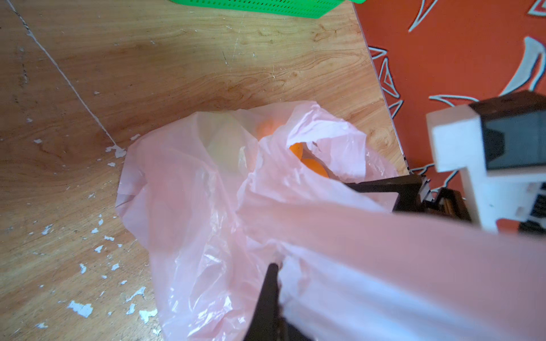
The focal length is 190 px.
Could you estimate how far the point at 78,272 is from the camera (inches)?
7.0 inches.
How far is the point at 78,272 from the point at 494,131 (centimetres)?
Estimated: 33.2 centimetres.
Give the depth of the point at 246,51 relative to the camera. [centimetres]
29.7 centimetres, roughly.
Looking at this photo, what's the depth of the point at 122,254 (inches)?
7.7 inches, roughly.
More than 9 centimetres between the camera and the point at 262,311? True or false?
false
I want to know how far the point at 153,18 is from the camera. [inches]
Around 9.1 inches.
